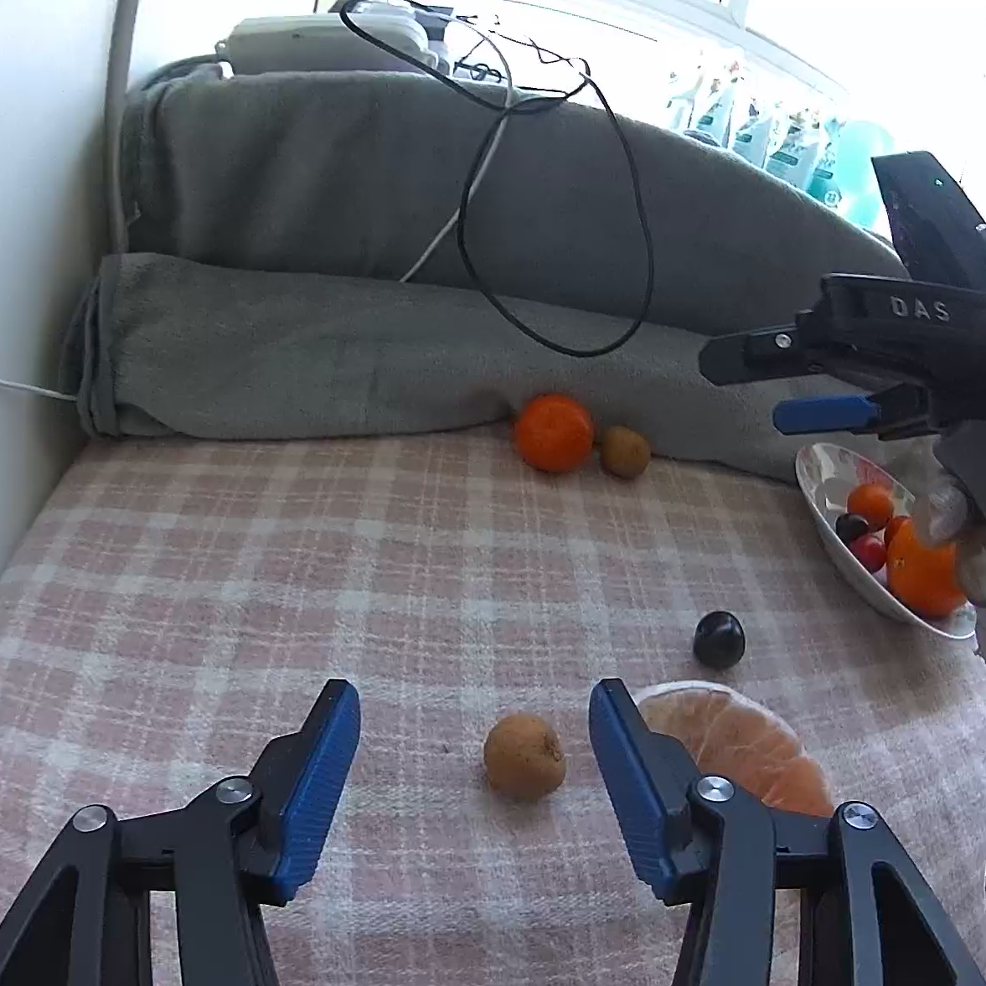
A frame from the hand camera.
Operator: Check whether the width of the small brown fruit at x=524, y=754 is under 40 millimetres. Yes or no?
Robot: Yes.
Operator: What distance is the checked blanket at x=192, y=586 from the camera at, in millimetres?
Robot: 186 millimetres, roughly.
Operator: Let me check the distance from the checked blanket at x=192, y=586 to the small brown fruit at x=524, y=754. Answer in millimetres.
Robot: ~143 millimetres
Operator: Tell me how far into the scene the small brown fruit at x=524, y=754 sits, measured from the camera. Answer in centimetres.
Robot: Roughly 14.6 centimetres from the viewpoint.
